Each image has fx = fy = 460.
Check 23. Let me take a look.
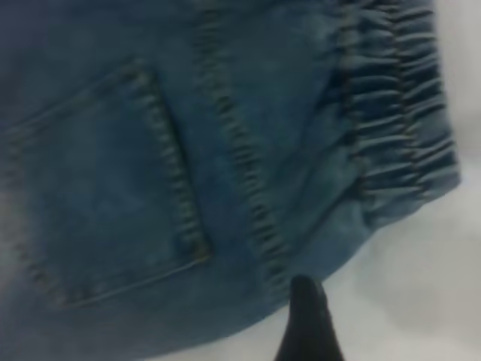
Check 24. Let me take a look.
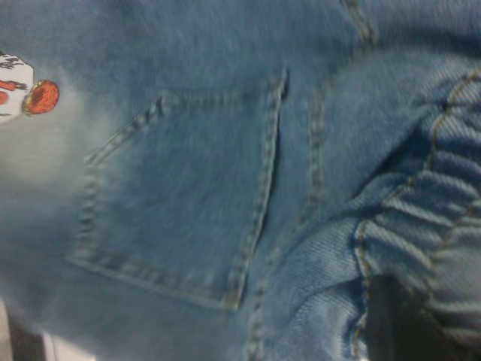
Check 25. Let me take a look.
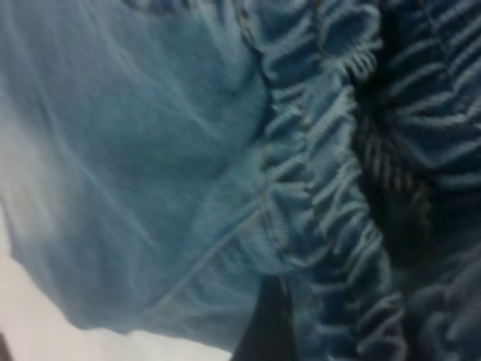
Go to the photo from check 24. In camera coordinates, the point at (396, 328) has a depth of 9.6 cm.
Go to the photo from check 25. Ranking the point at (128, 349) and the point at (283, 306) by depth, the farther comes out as the point at (128, 349).
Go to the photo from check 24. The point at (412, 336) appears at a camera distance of 9.3 cm.
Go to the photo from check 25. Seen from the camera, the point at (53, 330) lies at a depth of 52.9 cm.
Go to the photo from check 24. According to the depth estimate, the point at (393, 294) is 11.0 cm from the camera.
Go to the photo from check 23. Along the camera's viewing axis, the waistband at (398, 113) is 21.7 cm out.
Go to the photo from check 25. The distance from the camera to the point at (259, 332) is 9.6 cm.
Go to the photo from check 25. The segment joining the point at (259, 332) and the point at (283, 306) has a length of 1.2 cm.
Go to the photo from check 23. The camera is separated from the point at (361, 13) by 22.2 cm.
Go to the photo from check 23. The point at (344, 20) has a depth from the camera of 22.5 cm.
